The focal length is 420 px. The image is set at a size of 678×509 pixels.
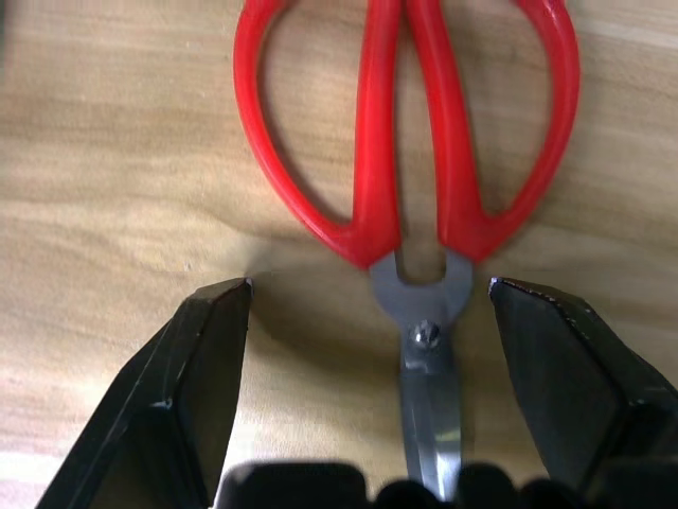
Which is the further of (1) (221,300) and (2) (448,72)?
(2) (448,72)

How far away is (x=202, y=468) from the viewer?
6.8cm

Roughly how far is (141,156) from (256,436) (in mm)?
78

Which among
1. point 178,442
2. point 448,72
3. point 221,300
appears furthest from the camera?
point 448,72

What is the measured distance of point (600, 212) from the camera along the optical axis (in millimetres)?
110

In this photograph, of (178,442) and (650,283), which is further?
(650,283)

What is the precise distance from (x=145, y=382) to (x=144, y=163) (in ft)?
0.216

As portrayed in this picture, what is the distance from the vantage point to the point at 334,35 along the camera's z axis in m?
0.109

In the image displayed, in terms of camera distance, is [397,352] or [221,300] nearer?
[221,300]

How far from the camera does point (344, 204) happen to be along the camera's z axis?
0.108 metres

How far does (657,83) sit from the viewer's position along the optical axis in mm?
112

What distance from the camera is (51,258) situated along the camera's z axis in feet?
0.351

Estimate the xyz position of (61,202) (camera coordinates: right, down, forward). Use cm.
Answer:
(-7.2, -1.4, 10.8)

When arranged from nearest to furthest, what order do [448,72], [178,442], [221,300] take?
[178,442]
[221,300]
[448,72]

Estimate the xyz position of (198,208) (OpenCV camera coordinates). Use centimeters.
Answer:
(-3.6, -1.3, 10.8)

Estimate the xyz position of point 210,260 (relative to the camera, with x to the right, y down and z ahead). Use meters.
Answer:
(-0.033, 0.001, 0.108)

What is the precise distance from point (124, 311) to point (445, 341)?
0.082 metres

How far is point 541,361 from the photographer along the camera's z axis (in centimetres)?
8.1

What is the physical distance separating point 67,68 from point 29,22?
1.6cm

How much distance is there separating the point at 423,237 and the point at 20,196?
0.345 feet

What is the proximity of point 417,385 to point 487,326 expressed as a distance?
0.024 m

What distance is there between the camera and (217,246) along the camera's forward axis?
0.354 ft

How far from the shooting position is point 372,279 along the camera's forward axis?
0.343 feet
